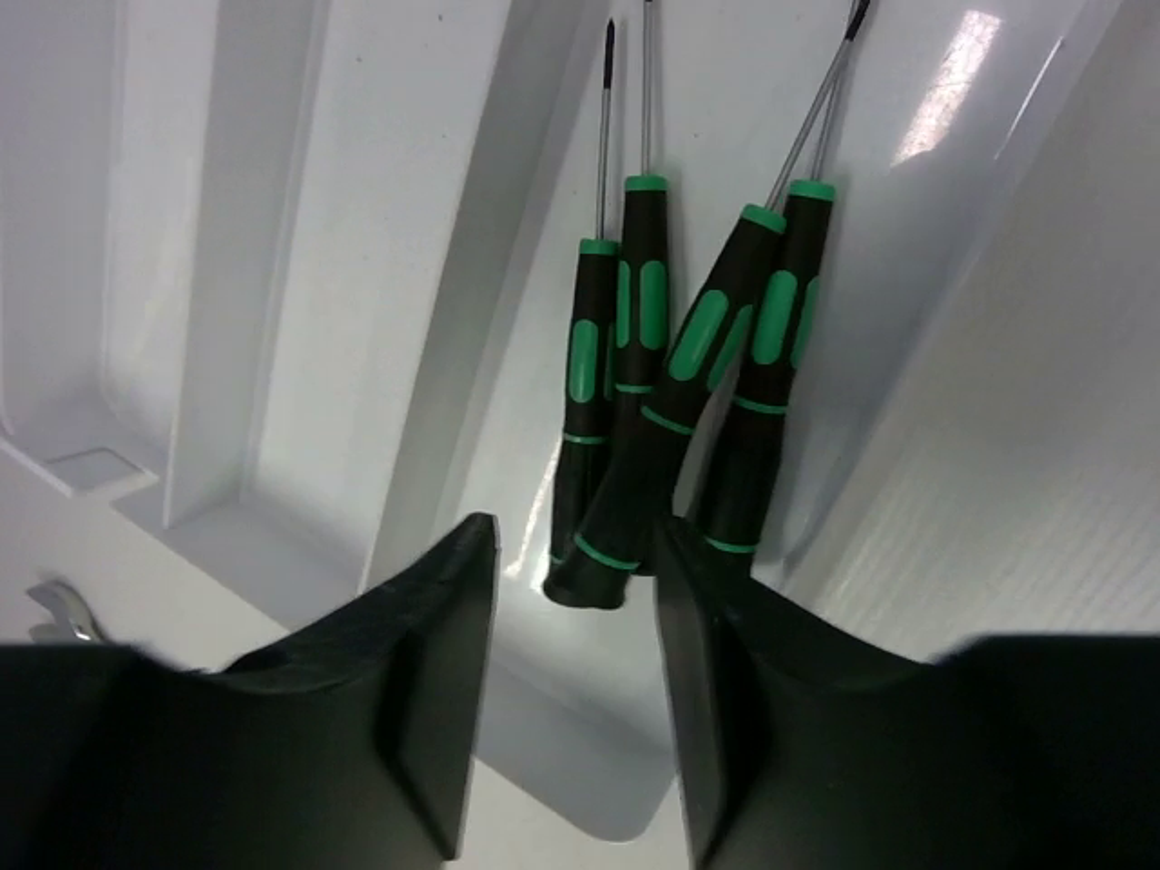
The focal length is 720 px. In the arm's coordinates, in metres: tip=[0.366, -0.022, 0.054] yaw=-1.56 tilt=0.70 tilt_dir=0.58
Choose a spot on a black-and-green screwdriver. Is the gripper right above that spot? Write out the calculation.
Black-and-green screwdriver: pixel (734, 499)
Spot straight below the gripper: (614, 496)
Error right in the image ≈ 0.026 m
Error up in the image ≈ -0.001 m
Image right, in the arm's axes = (cos(yaw), sin(yaw)) = (cos(-1.56), sin(-1.56)) = (0.011, -1.000)
Image up, in the arm's axes = (-sin(yaw), cos(yaw)) = (1.000, 0.011)
Move = error right × image right + error up × image up = 0.026 × (0.011, -1.000) + (-0.001) × (1.000, 0.011) = (-0.001, -0.026) m
New position = tip + move = (0.366, -0.022) + (-0.001, -0.026) = (0.365, -0.048) m
Distance to move = √((-0.001)² + (-0.026)²) = 0.026 m
Lined up (within 0.02 m)? 0.026 ≥ 0.02, so no
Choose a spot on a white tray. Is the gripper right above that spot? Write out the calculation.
White tray: pixel (296, 222)
Spot straight below the gripper: (614, 496)
Error right in the image ≈ -0.116 m
Error up in the image ≈ 0.064 m
Image right, in the arm's axes = (cos(yaw), sin(yaw)) = (cos(-1.56), sin(-1.56)) = (0.011, -1.000)
Image up, in the arm's axes = (-sin(yaw), cos(yaw)) = (1.000, 0.011)
Move = error right × image right + error up × image up = -0.116 × (0.011, -1.000) + 0.064 × (1.000, 0.011) = (0.063, 0.117) m
New position = tip + move = (0.366, -0.022) + (0.063, 0.117) = (0.429, 0.095) m
Distance to move = √(0.063² + 0.117²) = 0.133 m
Lined up (within 0.02 m)? 0.133 ≥ 0.02, so no
